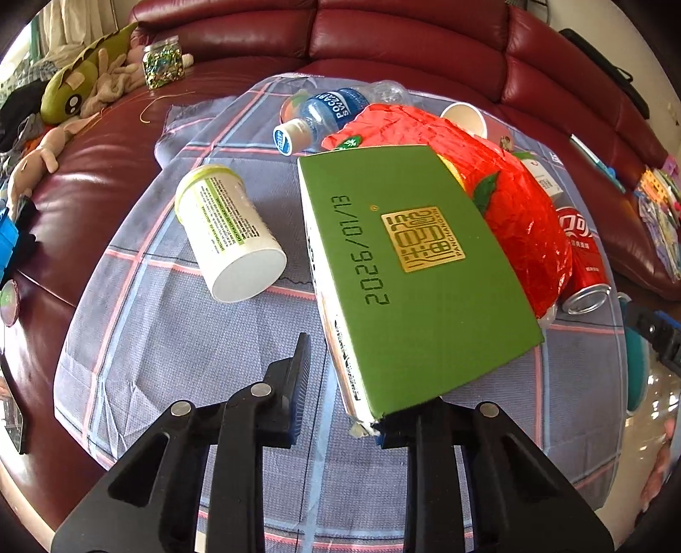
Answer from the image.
<question>What's the camera-distance offset of the spot at pixel (199, 94) beyond the spot at pixel (312, 411) in metres? A rough figure will do.</question>
<answer>About 0.25m</answer>
<question>How far would I have to move to get from the spot at pixel (199, 94) to the spot at pixel (501, 229) in a straight line in metres? A rough figure will do.</question>
<answer>About 0.58m</answer>
<question>In terms of distance to the camera, which is greater: the spot at pixel (299, 206) or the spot at pixel (409, 360)?</question>
<answer>The spot at pixel (299, 206)</answer>
<question>does the camera sit more than 0.04m from the spot at pixel (344, 314)</question>
<answer>Yep</answer>
<question>What depth would a depth sensor at the camera report for the spot at pixel (125, 235) in metres? A rough figure will do.</question>
<answer>About 0.19m</answer>
<question>Tell me how far into the scene the spot at pixel (501, 229) sits, measured from the camera. Use metres. A rough figure will do.</question>
<answer>About 0.13m</answer>
<question>Find the real distance, not the image one, between the spot at pixel (409, 360) and the spot at pixel (344, 314). Use metres. A rough figure will do.</question>
<answer>About 0.02m</answer>
